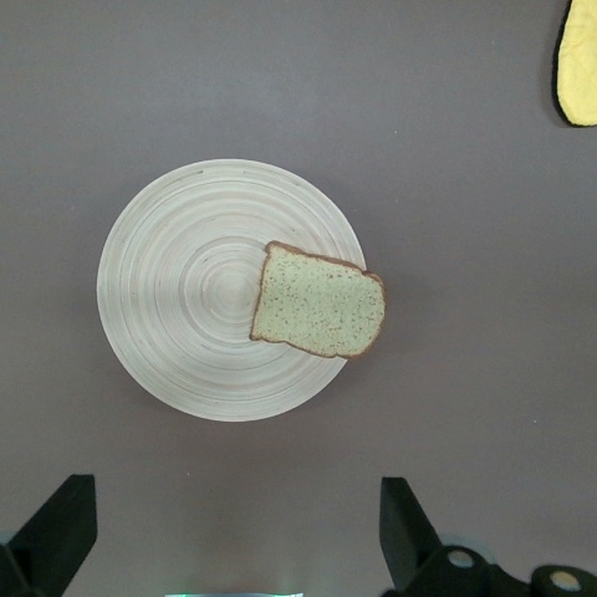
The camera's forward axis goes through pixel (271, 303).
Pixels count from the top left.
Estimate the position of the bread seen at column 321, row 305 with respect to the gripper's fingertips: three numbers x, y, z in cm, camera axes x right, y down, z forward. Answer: (6.6, -6.1, 36.8)
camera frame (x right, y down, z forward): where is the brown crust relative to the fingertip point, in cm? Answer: (1.4, -12.9, 36.9)
